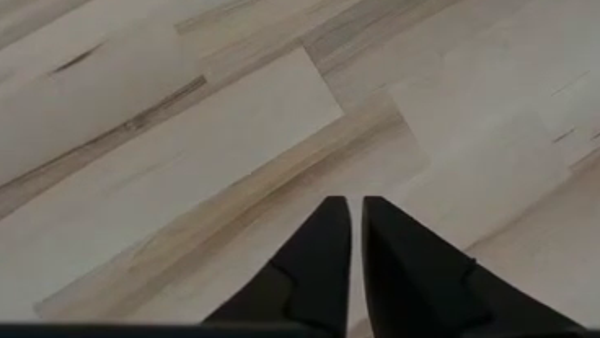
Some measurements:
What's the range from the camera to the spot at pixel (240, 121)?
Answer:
About 26.5 centimetres from the camera.
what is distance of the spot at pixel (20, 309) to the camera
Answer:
25.4 centimetres or so.
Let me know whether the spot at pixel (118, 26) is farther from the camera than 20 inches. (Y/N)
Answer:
N.
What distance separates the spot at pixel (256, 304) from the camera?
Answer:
That's 6.4 centimetres.
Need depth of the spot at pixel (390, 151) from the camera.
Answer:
Roughly 27.4 centimetres.
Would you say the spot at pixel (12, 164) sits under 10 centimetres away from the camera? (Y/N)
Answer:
N.
